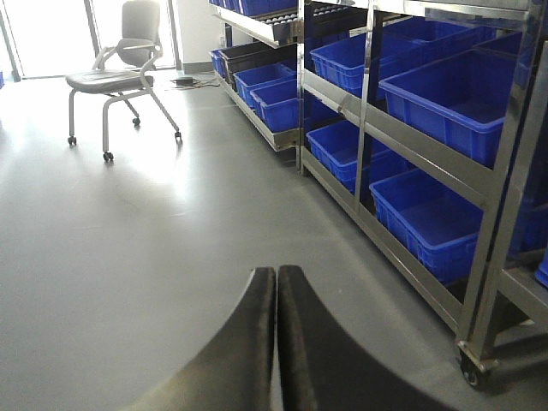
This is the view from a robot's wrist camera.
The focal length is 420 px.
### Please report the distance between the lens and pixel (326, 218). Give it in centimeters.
192.3 cm

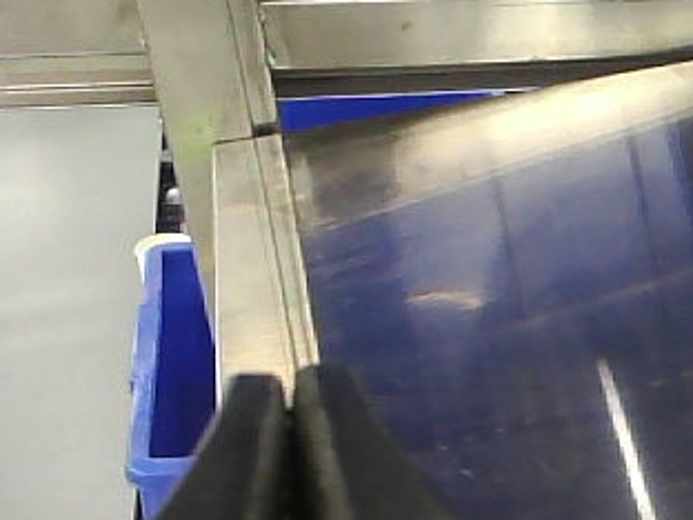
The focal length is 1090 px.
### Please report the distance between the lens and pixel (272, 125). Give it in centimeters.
61.4 cm

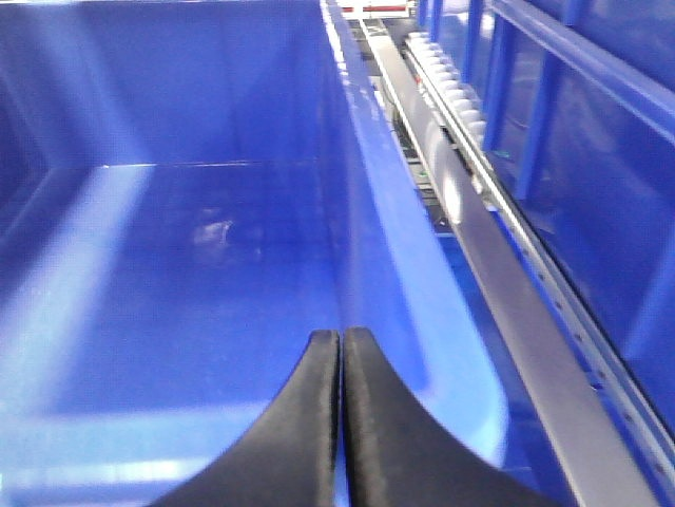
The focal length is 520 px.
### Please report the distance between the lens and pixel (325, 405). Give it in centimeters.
8.4 cm

